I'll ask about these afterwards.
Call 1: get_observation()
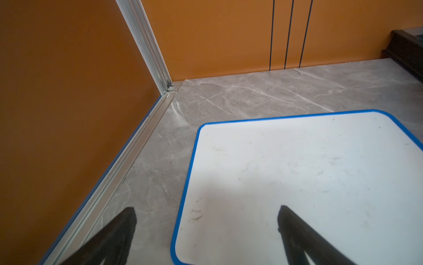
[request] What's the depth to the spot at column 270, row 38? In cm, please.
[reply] About 36.4 cm from the camera.
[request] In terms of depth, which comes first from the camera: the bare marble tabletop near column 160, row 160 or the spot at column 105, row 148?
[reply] That's the bare marble tabletop near column 160, row 160.
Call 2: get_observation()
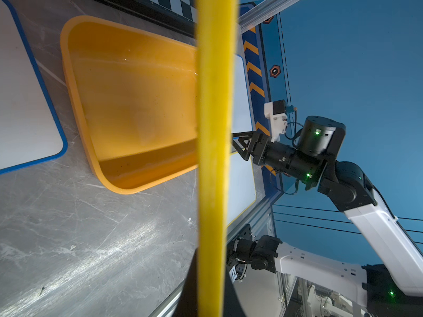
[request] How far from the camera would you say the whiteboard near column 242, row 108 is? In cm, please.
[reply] Somewhere near 68.9 cm.
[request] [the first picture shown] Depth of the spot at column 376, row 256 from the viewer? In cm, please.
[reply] Approximately 13.0 cm.
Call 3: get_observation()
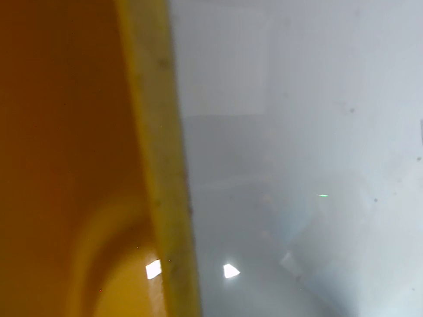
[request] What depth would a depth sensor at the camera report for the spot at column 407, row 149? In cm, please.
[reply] Depth: 6.1 cm.
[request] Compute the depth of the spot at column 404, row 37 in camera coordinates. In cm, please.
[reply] The depth is 5.3 cm.
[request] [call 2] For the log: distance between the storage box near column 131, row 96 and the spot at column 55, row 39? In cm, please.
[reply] They're about 12.6 cm apart.
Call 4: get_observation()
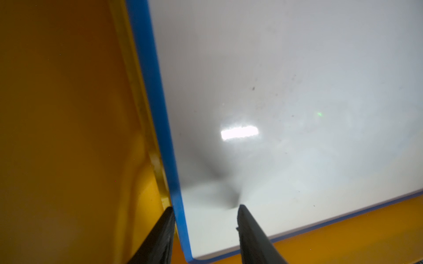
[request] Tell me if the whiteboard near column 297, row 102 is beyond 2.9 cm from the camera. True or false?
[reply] true
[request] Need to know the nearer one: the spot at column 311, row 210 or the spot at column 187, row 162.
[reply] The spot at column 187, row 162 is closer.
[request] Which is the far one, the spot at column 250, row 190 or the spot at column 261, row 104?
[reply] The spot at column 250, row 190, I'd say.
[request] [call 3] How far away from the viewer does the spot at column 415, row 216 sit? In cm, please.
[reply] Looks like 7.1 cm.
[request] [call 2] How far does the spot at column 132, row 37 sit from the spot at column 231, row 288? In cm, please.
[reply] I'd say 36.4 cm.
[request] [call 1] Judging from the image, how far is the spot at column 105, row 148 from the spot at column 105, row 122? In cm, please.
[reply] Approximately 5.1 cm.
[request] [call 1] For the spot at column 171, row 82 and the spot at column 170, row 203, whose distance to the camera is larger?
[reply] The spot at column 171, row 82 is further away.
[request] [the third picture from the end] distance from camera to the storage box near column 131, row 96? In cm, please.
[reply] Estimated at 34.1 cm.
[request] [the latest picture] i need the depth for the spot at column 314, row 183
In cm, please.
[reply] It's about 9.9 cm away.
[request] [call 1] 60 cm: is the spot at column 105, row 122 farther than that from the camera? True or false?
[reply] false
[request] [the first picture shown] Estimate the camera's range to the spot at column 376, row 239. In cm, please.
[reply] Maybe 13.7 cm.
